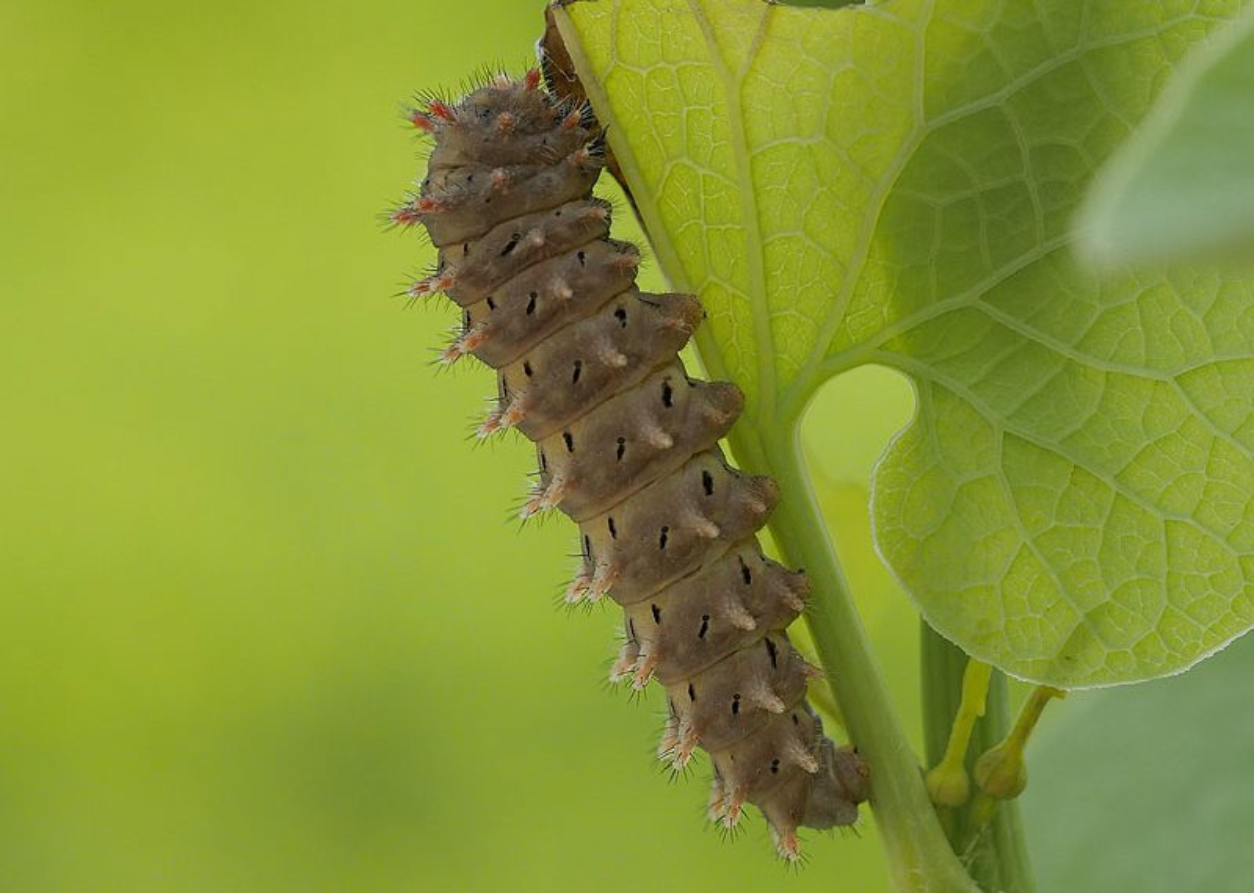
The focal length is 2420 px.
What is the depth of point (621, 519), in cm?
10.0
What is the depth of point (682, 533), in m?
0.099
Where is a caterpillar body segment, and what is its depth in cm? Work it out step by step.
Location: (626, 448)
Opposite edges: (469, 97), (795, 856)
Size in the image = sqrt((795 - 469)**2 + (856 - 97)**2) = 826 px
Physical size ~ 3.4 cm
Depth = focal length * physical size / size in the image = 2420 * 3.4 / 826 = 10.0 cm
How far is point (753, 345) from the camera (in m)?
0.093
